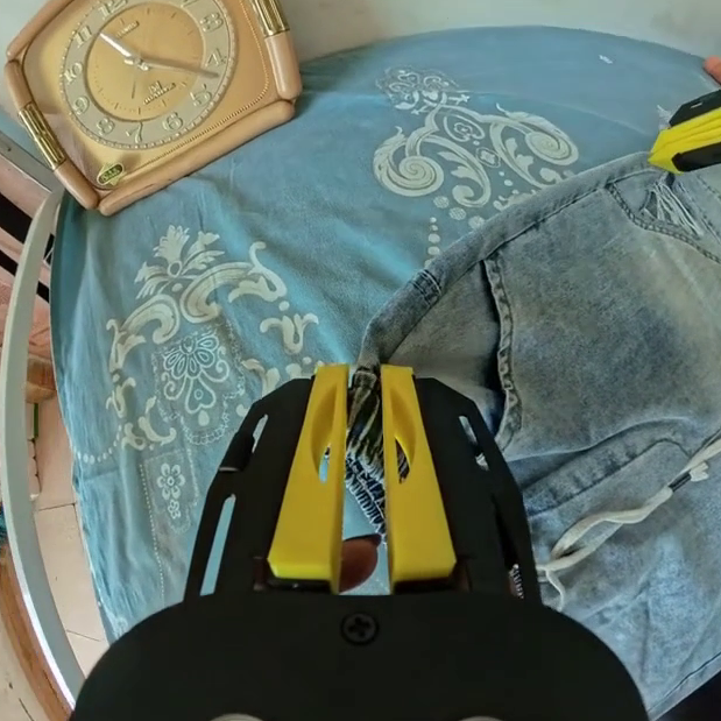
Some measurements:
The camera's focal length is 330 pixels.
Camera-to-blue patterned tablecloth at (262,255) range, in inches? No need to be exact. Just the number.
Answer:
13
From this vantage point, how far off is the surface at (230,126), in inches? No need to be exact. Just the number.
Answer:
15
Estimate how far the blue patterned tablecloth at (262,255) lies from the surface at (629,324) in the physical scene. Measure in inches. No need to be exact. Just the number.
Answer:
14
What's the distance from my viewpoint to the surface at (260,504), in inches? No need to be exact. Just the number.
Answer:
3
How far away does the surface at (629,324) sit from the point where this was shot, in inches? No need to be exact. Just the number.
Answer:
9
